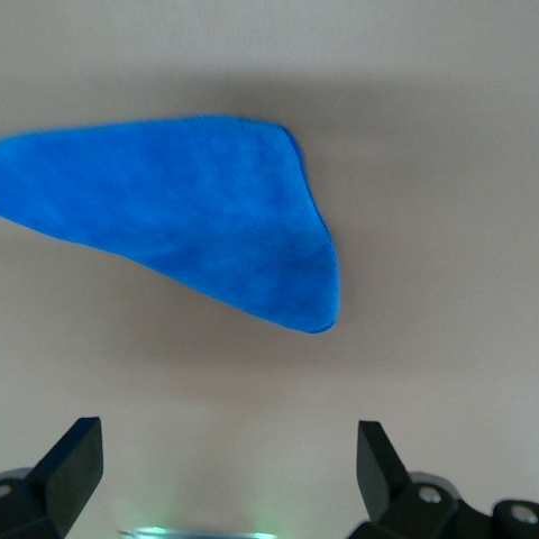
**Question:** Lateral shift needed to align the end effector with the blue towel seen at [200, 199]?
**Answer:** left by 32 millimetres

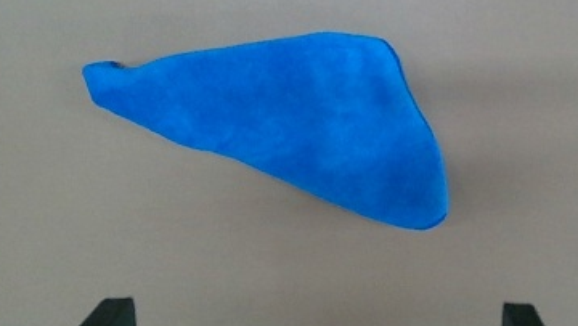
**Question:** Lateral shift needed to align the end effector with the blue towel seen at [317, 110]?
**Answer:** left by 26 millimetres

